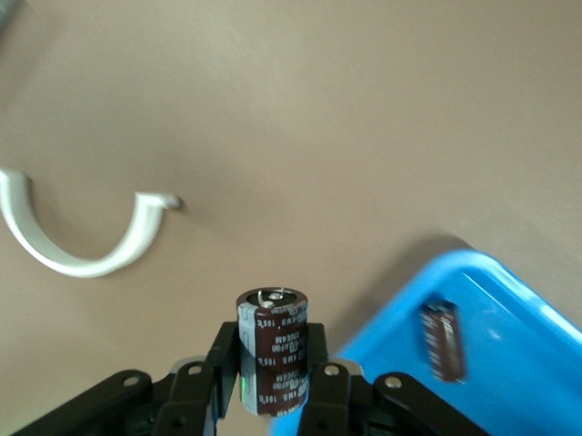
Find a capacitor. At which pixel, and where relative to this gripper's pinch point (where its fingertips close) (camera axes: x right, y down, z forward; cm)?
(274,350), offset (0.2, -1.0, -2.2)

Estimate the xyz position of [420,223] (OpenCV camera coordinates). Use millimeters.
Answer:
(108, 2, 301)

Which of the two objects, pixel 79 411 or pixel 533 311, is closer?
pixel 79 411

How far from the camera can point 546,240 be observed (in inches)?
11.26

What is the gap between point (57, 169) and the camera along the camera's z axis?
0.355m

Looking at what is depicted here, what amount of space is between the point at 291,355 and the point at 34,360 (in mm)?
400

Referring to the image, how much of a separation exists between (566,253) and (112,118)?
0.419 meters

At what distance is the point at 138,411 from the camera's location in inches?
4.12

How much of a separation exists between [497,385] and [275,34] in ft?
1.193

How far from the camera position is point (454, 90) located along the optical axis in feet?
0.925

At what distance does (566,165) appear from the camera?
276 mm

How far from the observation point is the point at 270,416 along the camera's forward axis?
148 millimetres

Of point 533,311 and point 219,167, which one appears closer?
point 533,311

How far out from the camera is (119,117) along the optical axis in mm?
335

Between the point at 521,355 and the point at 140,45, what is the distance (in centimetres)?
43.8

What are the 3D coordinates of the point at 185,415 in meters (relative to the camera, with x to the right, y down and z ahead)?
(-0.027, 0.049, 0.088)

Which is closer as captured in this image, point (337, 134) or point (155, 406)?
point (155, 406)

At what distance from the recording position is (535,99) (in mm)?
273
